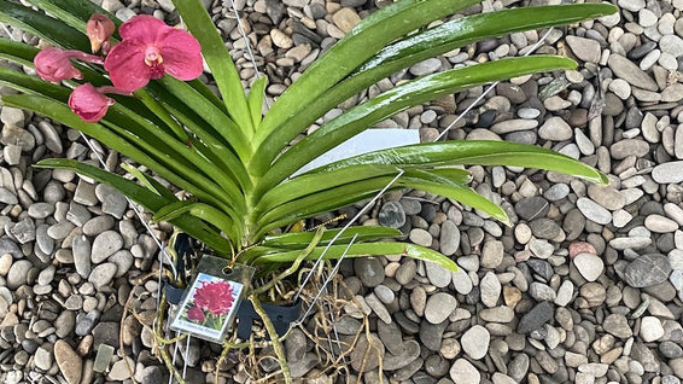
How far is the vanda orchid @ [233, 126] from where the picture was taken in meters? Number only.
Answer:
0.881
How far is the spot at [409, 207] from where the picture was taken in meters? Number only.
Answer:
1.071
How far is the pink orchid flower @ [152, 53] from where the picture was taken in meters? Number only.
Answer:
0.751
